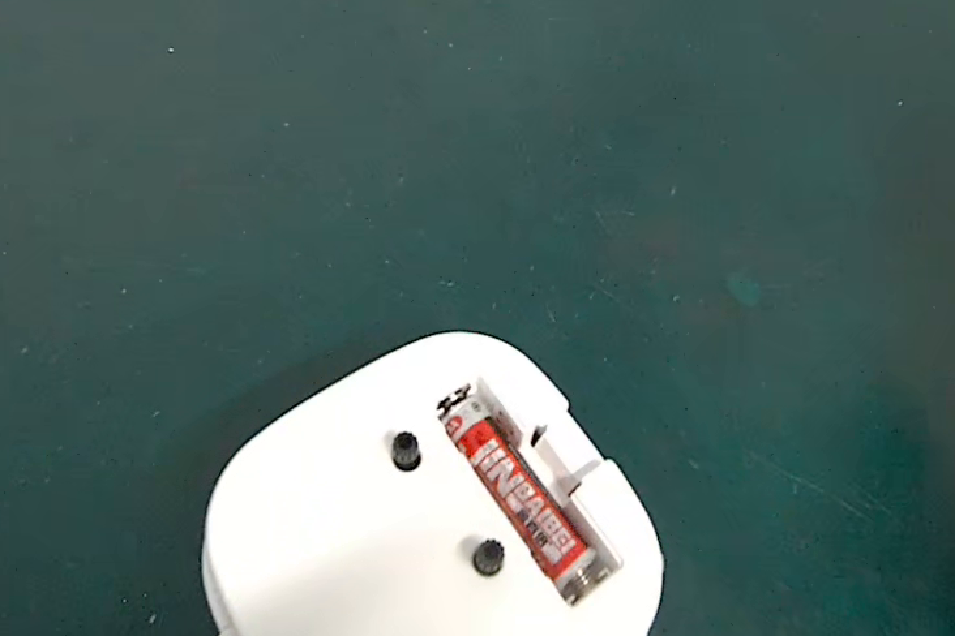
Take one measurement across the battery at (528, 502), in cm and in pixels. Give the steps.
True size ≈ 5.3 cm
Edges: (453, 394), (588, 589)
Size in pixels = √((588 - 453)² + (589 - 394)²) = 237 px
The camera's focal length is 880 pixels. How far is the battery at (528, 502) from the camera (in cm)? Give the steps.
Depth = focal length · true size / size in pixels = 880 · 5.3 / 237 = 19.7 cm
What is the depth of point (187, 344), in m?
0.244
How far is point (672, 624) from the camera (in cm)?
22.7
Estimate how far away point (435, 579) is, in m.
0.182
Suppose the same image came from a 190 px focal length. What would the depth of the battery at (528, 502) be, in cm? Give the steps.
Depth = focal length · true size / size in pixels = 190 · 5.3 / 237 = 4.2 cm
